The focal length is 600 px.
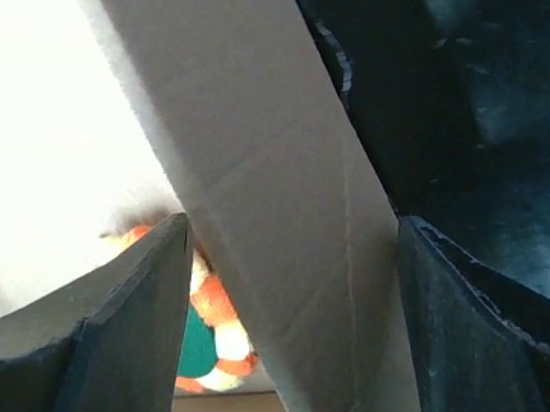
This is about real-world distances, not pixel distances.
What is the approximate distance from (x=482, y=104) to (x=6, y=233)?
0.671 feet

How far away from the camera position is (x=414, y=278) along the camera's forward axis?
13.1 cm

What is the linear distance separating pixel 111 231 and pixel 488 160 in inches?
5.37

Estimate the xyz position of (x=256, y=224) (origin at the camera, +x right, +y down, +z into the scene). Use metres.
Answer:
(-0.003, 0.003, 0.111)

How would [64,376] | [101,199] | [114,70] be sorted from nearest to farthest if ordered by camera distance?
[64,376] → [114,70] → [101,199]

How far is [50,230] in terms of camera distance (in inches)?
9.39

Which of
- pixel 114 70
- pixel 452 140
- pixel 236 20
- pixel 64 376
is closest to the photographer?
pixel 64 376

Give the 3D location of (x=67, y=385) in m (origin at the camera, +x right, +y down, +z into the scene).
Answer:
(-0.025, 0.021, 0.075)

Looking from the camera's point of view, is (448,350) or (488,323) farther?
(448,350)

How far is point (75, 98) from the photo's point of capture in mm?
196

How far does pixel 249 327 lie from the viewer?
11.1cm

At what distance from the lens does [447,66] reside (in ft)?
0.438

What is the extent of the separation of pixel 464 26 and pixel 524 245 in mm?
56

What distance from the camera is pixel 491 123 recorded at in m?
0.134

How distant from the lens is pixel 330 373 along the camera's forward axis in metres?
0.121

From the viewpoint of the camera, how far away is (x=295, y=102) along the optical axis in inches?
5.02

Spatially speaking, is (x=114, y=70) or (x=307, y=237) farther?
(x=307, y=237)

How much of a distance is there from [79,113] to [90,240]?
5.3 cm

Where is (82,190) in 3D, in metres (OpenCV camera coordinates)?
(-0.069, -0.006, 0.216)

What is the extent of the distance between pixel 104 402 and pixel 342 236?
0.062m

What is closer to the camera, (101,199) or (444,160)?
(444,160)

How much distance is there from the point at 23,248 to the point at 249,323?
17.6 cm

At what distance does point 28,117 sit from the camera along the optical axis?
21.3 centimetres
